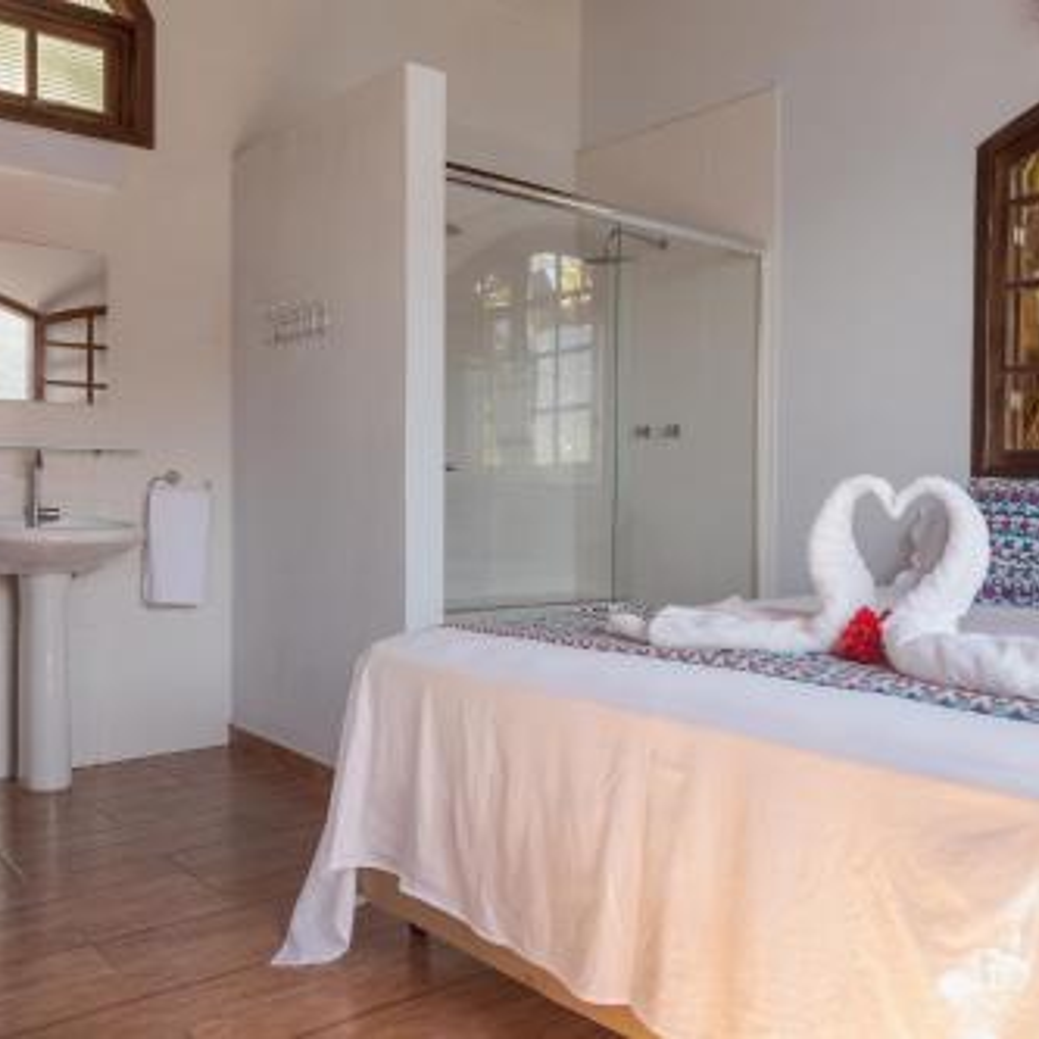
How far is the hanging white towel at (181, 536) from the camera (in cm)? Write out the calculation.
Opposite edges: (179, 482), (174, 608)
Real span ≈ 40.4 cm
Span in pixels = √((179 - 174)² + (608 - 482)²) = 126 px
Focal length ≈ 1100 px
Depth = focal length × real span / span in pixels = 1100 × 40.4 / 126 = 352.7 cm
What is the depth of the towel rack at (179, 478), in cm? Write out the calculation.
Opposite edges: (148, 481), (212, 482)
Real span ≈ 21.0 cm
Span in pixels = √((212 - 148)² + (482 - 481)²) = 64 px
Depth = focal length × real span / span in pixels = 1100 × 21.0 / 64 = 360.9 cm
